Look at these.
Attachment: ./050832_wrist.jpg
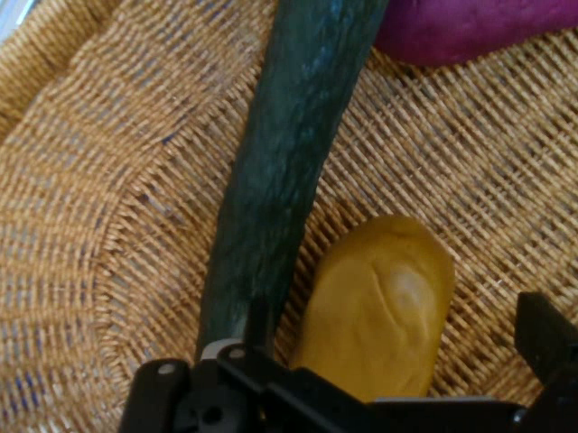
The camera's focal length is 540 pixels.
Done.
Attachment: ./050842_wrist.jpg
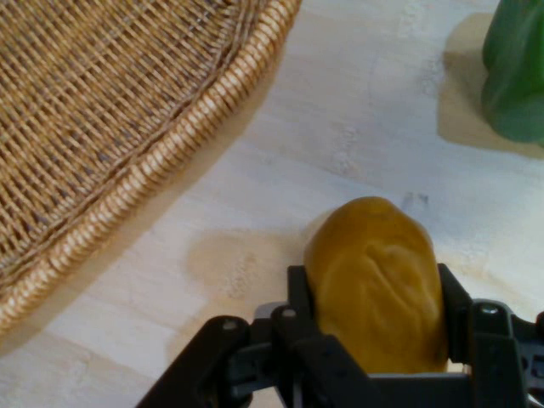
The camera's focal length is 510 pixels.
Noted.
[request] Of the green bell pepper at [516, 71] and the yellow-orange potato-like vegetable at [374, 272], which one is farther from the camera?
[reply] green bell pepper
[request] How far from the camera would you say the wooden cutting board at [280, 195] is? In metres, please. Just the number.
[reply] 0.258
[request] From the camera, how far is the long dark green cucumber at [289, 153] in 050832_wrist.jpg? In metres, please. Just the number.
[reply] 0.201
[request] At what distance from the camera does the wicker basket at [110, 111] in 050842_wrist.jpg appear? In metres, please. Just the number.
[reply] 0.258
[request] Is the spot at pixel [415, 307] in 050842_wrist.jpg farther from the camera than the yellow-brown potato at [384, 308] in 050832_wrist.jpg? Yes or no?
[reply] no
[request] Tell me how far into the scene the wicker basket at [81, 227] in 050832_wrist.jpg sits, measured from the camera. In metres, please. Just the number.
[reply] 0.258
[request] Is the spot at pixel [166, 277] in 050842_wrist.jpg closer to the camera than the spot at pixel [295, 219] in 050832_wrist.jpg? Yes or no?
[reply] no
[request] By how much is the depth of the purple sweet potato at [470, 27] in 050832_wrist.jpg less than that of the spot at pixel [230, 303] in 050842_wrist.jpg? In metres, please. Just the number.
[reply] 0.047
